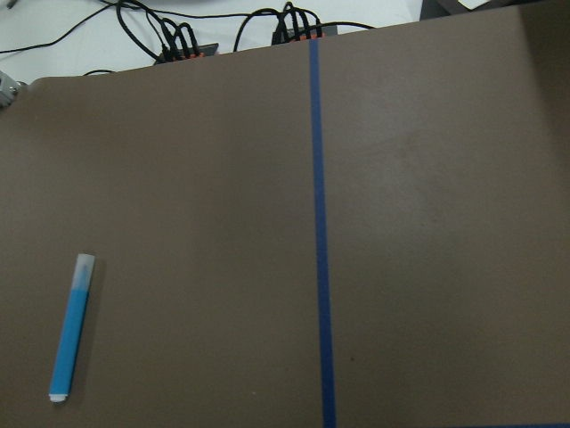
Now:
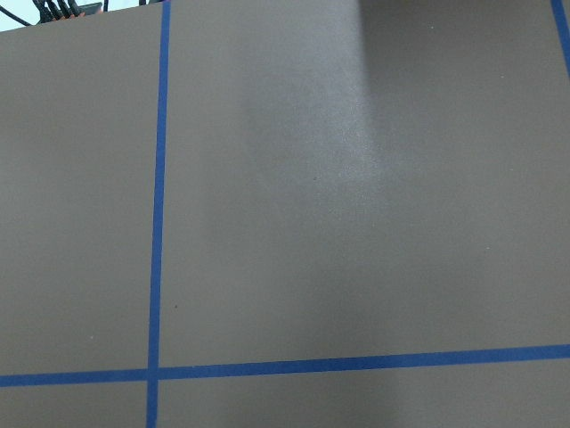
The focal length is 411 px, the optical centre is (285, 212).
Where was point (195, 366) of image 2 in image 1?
out of view
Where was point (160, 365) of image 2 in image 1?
[338, 427]
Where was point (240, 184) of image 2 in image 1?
[411, 226]
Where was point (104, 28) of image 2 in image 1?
[247, 69]
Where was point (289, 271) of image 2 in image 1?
[483, 324]
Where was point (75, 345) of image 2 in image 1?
[236, 402]
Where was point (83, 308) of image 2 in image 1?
[242, 359]
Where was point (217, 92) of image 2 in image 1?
[375, 130]
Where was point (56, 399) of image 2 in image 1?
out of view
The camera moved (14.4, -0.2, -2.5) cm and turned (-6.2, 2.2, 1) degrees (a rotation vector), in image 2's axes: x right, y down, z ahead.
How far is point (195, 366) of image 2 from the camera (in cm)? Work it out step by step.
In image 1: out of view, so can't triangulate
Depth by eye: about 36.1 cm
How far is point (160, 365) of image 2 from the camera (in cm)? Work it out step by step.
In image 1: (338, 427)
Lens distortion: small
Without the rotation = (338, 427) rotated by (6.2, -2.2, -1) degrees = (323, 372)
Shift in x = 323 - 160 = 163 px
Pixels from centre = 323 - 285 = 38 px
Depth = (focal length * move right - pixels from centre * move ahead) / shift = (411 * 14.4 - 38 * (-2.5)) / 163 = (5918.4 - (-95)) / 163 = 6013.4 / 163 = 36.9 cm
